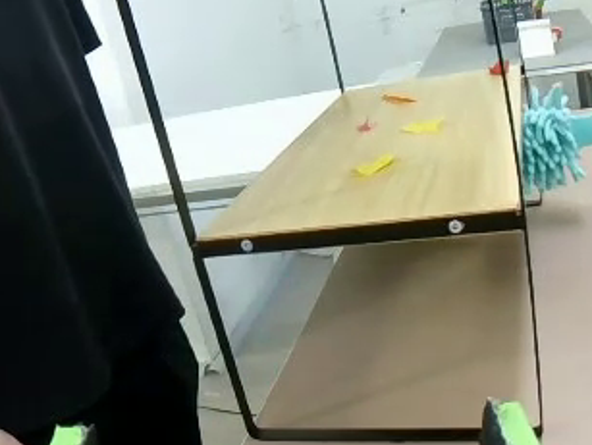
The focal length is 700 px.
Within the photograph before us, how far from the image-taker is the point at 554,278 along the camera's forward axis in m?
0.606

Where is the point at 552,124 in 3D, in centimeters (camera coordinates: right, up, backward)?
(25.9, 9.8, -67.0)

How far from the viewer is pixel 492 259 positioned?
0.668 m

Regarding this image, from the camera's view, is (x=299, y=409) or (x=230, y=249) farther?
(x=299, y=409)

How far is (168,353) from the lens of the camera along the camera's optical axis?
798mm

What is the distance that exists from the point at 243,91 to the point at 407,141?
88.11 inches

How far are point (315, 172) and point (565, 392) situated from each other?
0.240 meters

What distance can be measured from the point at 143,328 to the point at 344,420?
1.068 ft

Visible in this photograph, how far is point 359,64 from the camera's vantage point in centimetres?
376.2

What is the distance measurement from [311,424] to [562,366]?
0.622ft

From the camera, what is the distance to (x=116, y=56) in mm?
2042

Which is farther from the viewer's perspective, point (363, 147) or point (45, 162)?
point (45, 162)

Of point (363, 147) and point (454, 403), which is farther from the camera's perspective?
point (363, 147)

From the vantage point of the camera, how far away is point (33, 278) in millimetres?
587

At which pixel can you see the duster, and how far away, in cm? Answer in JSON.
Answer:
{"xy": [550, 133], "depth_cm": 66.6}

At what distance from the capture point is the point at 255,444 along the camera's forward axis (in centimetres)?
48.4

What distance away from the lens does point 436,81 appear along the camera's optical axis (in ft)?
2.340

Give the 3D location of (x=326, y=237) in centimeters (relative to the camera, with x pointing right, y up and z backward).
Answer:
(1.8, -0.9, -41.2)
